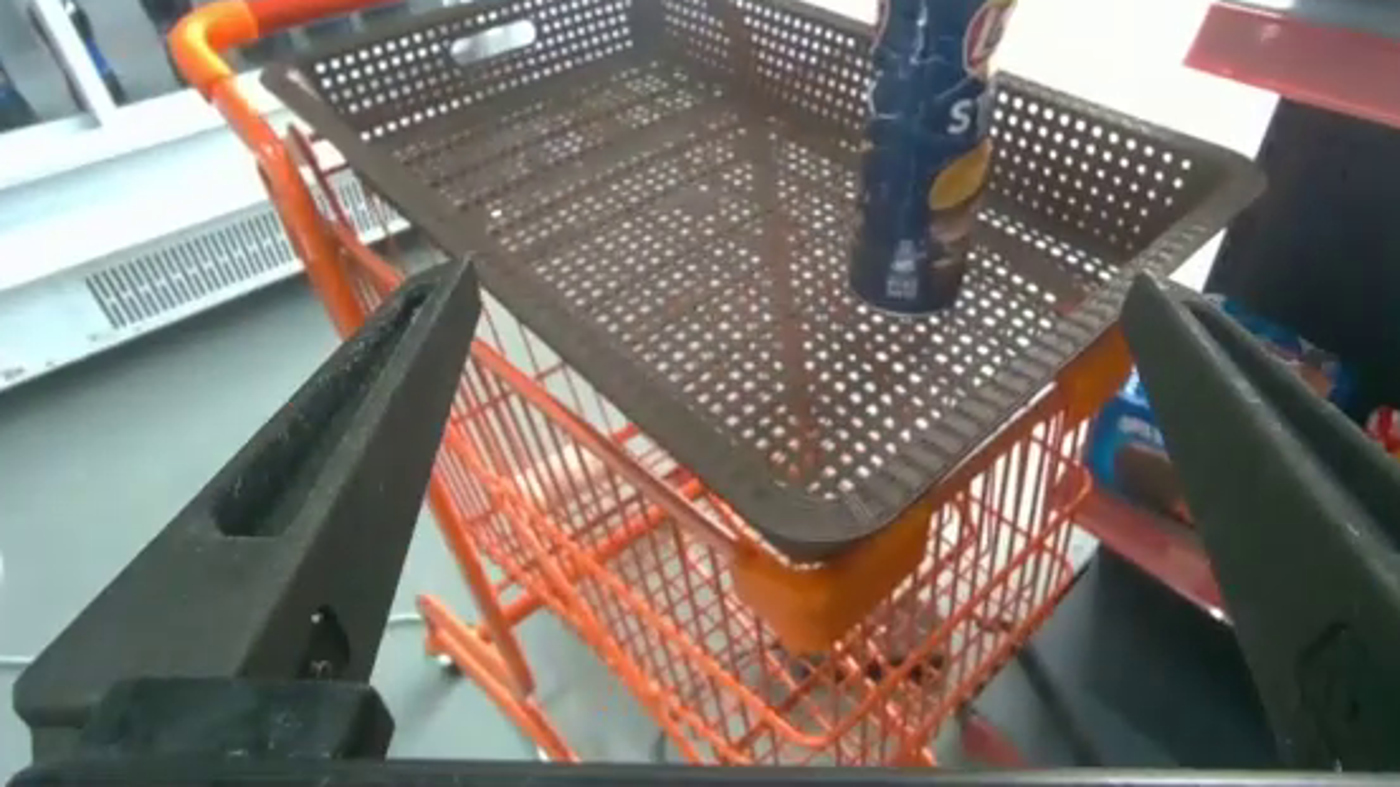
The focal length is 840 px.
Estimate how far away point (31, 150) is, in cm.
137.2
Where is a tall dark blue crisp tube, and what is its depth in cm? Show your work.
Position in the image: (945, 130)
Edge pixels: (871, 103), (988, 126)
Span in pixels = √((988 − 871)² + (126 − 103)²) = 119 px
True span ≈ 5.4 cm
Distance from the camera = focal length × true span ÷ span in pixels = 840 × 5.4 ÷ 119 = 38.1 cm
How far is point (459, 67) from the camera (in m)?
0.639
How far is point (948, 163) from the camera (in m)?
0.393
